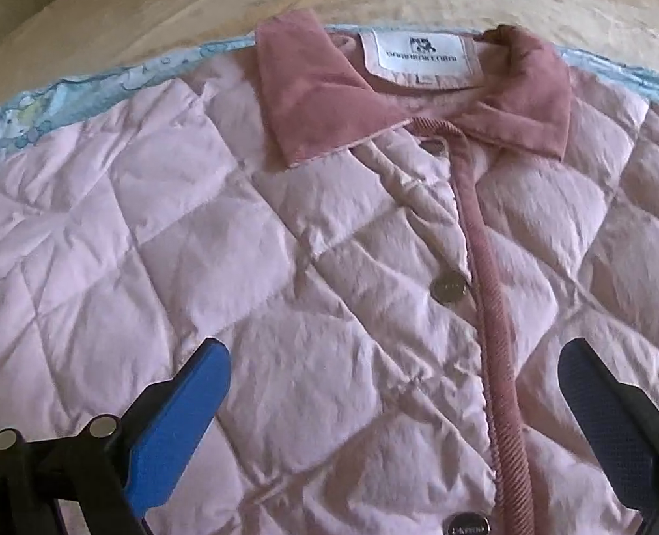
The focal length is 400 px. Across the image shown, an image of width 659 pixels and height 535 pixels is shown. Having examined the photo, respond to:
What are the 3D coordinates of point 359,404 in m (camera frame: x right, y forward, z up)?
(0.009, 0.138, -0.049)

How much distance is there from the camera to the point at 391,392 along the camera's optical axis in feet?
0.459

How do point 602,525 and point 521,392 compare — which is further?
point 521,392

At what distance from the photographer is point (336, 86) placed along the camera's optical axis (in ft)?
0.730

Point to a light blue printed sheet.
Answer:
(34,112)

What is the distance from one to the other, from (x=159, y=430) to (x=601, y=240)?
0.200 m

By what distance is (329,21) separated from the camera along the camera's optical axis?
37.1 cm

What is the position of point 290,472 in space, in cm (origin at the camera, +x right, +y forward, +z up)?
(-1.5, 12.5, -7.0)

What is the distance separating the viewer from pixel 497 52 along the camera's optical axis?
0.819 ft

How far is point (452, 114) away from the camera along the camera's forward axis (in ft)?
0.736

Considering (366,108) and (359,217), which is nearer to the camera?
(359,217)

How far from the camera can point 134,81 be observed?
1.042ft

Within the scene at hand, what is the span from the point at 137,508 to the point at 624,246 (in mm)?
217

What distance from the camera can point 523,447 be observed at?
11.8cm

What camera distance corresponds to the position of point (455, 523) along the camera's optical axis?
0.107m

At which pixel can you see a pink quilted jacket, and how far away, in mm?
[275,263], 179 mm

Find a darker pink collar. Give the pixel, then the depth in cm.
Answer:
[314, 94], 22.1 cm

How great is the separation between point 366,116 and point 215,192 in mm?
94

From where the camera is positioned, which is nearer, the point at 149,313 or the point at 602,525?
the point at 602,525

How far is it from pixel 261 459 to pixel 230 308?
2.58 inches
